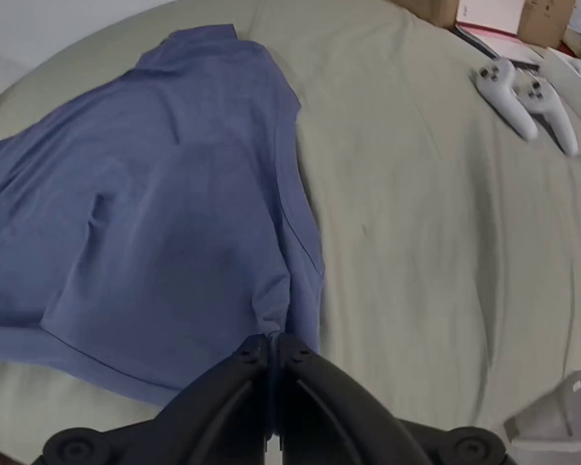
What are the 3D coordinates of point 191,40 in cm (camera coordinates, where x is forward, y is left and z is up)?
(36.8, 15.9, 31.7)

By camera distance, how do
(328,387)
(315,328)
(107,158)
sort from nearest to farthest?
(328,387) → (315,328) → (107,158)

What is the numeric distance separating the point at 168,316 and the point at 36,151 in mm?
371

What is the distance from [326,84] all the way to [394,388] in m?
0.320

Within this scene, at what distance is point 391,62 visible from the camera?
13.15 inches

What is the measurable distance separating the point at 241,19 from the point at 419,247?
554mm

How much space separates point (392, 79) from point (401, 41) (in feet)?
0.477

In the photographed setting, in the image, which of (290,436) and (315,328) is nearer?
(290,436)

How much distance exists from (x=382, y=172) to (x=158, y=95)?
11.44 inches

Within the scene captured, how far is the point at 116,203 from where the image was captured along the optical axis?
22.9cm

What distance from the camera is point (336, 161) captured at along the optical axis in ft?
0.806

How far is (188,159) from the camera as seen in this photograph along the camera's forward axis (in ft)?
0.803

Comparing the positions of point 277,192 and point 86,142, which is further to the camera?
point 86,142

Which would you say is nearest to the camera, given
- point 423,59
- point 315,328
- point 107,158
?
point 315,328

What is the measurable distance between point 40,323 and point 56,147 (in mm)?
261

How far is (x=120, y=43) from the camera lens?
1.651 ft

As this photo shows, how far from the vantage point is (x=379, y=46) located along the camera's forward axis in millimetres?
362

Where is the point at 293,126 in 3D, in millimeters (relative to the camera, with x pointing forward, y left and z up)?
(261, -4, 104)

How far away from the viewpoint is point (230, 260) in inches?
7.69

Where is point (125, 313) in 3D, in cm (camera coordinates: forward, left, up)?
(18.0, 12.3, -6.2)

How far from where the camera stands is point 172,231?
209 mm

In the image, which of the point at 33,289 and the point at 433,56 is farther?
the point at 433,56

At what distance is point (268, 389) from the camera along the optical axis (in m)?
0.086
